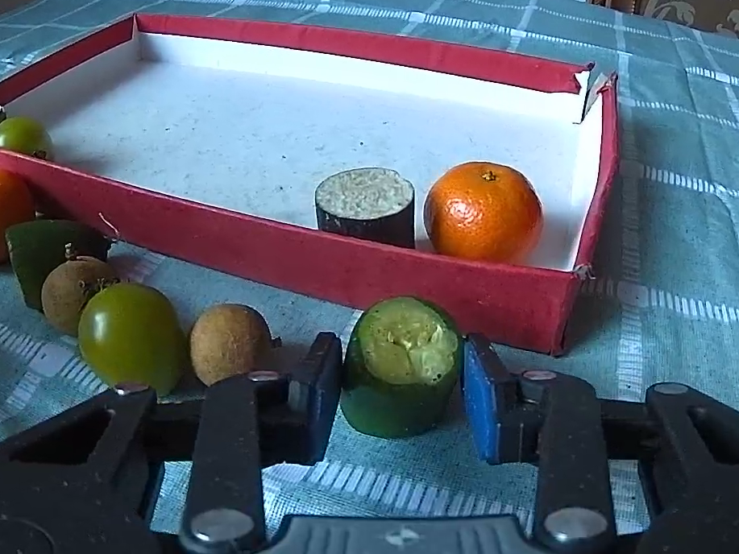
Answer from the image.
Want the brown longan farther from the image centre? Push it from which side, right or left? right
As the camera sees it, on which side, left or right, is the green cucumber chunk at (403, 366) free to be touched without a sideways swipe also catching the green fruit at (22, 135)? right
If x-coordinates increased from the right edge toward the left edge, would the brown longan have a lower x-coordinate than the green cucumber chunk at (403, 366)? no
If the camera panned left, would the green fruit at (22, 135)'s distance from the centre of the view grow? no
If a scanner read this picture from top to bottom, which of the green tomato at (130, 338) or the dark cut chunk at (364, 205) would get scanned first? the dark cut chunk
